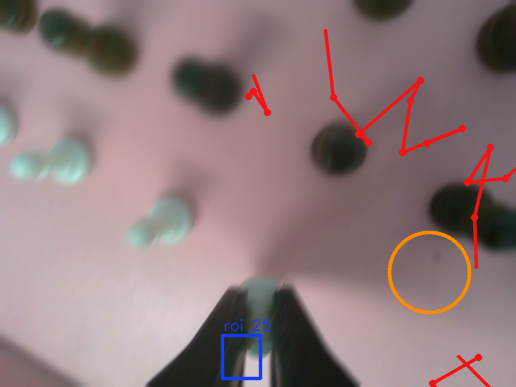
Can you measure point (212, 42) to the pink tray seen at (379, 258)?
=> About 3.4 inches
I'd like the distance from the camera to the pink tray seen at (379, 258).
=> About 4.0 inches
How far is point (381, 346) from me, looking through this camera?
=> About 4.2 inches
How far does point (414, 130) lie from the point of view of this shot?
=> About 3.7 inches
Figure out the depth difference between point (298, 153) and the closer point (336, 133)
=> About 1.1 inches
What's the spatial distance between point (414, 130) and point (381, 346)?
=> About 2.8 inches
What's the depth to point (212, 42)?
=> About 3.9 inches
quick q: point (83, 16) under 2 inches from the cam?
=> No
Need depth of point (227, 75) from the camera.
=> About 3.6 inches
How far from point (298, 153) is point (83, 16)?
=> About 3.4 inches
